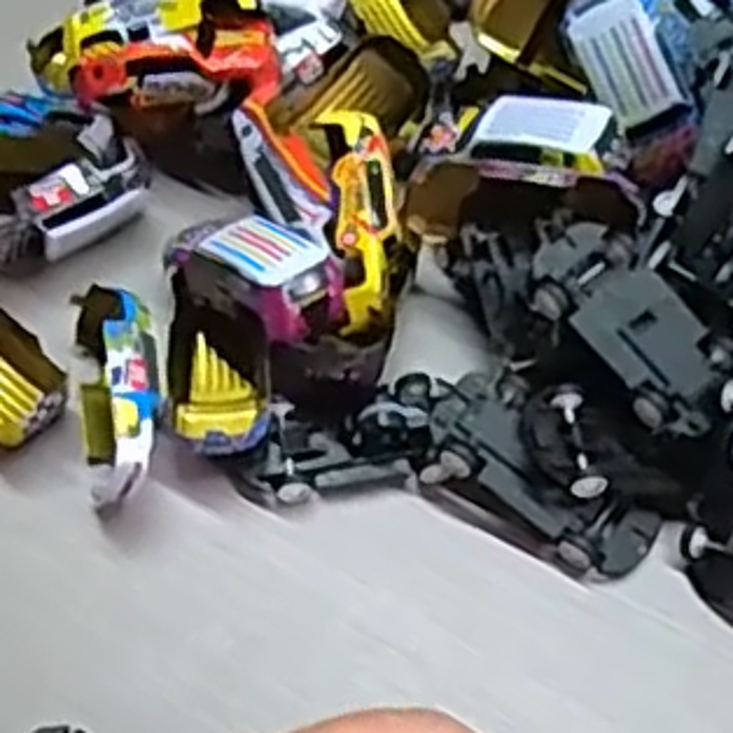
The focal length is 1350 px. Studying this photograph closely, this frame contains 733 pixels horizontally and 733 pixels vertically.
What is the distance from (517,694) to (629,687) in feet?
0.091

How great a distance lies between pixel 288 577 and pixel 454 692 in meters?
0.052

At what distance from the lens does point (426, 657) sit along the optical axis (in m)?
0.343

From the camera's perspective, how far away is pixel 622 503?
36.6 centimetres

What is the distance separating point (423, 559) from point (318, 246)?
92 mm

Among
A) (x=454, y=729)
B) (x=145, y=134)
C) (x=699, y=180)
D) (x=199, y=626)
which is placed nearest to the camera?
(x=454, y=729)

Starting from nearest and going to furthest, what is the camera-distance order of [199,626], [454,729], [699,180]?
1. [454,729]
2. [199,626]
3. [699,180]

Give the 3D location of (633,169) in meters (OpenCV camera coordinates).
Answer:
(0.080, -0.059, 0.422)

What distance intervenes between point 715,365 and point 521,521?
0.065 metres

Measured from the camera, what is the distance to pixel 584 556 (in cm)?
35.6

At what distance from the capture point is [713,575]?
35.7 centimetres

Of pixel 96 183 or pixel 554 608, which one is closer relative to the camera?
pixel 554 608

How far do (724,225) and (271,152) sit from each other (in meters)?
0.125

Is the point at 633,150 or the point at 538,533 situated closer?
the point at 538,533

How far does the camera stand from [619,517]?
1.198ft

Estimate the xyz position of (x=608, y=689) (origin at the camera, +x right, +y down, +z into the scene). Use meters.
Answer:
(0.059, 0.080, 0.340)

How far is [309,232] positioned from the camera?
1.270ft

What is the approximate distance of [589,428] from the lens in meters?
0.368

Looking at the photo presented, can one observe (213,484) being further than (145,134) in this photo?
No

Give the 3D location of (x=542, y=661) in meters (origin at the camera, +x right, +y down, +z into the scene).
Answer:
(0.044, 0.074, 0.343)

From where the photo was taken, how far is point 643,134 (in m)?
0.423

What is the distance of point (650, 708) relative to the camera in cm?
33.8

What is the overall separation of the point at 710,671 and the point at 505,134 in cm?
16.8
